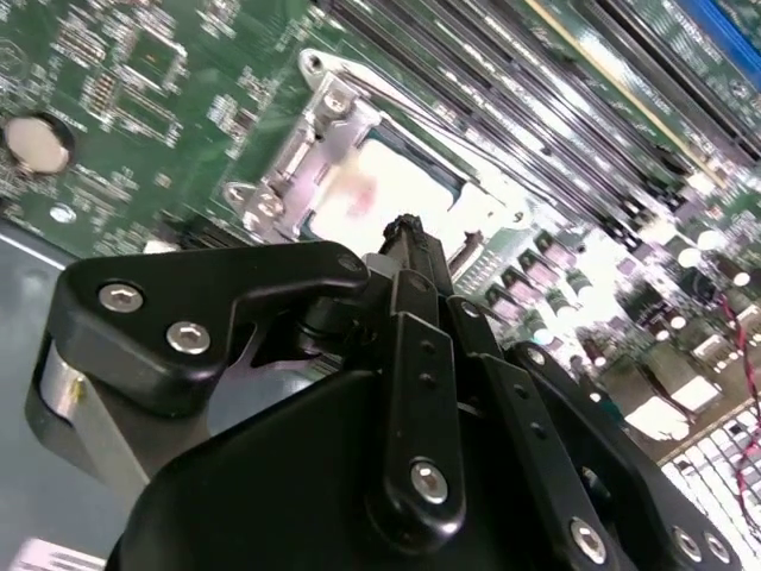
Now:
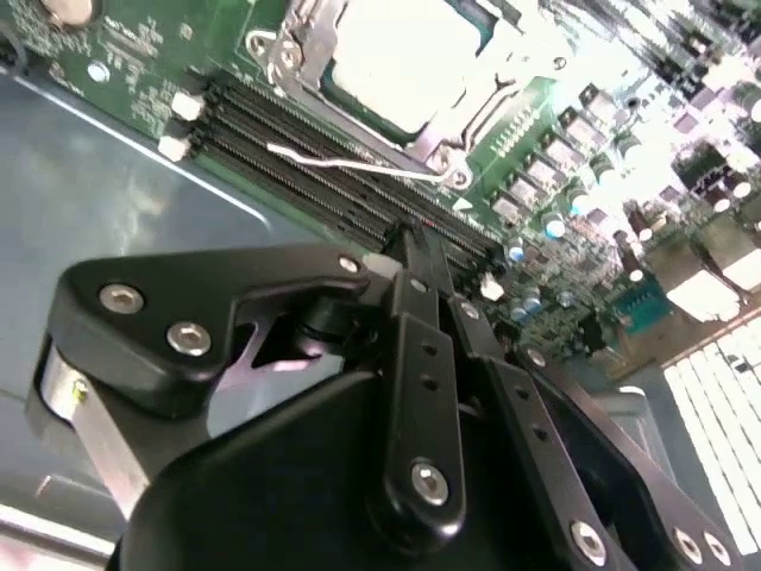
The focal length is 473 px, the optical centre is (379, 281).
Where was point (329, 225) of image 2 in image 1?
hidden
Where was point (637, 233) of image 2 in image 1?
[592, 359]
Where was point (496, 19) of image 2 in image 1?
[464, 182]
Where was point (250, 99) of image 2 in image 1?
[225, 243]
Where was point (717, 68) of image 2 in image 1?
[650, 226]
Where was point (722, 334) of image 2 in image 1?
[677, 454]
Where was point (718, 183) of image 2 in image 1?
[658, 317]
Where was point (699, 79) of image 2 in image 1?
[637, 234]
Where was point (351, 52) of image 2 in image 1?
[330, 206]
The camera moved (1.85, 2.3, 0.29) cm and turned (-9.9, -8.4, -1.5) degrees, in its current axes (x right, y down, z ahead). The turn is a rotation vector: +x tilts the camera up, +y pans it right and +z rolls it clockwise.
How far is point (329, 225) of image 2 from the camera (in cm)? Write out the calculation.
Match in image 1: hidden, so can't triangulate
Depth: about 22.5 cm
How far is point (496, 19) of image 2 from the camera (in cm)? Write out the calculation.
Match in image 1: (464, 182)
Lens distortion: small
Corrected for the turn = (464, 182) rotated by (9.9, 8.4, 1.5) degrees = (549, 90)
Shift in y = 90 - 19 = 71 px
Pixels from centre = 90 - 281 = -191 px
Depth = (focal length * move down - pixels from centre * move ahead) / shift = (473 * 2.3 - (-191) * 0.29) / 71 = (1087.9 - (-55.39)) / 71 = 1143.29 / 71 = 16.1 cm
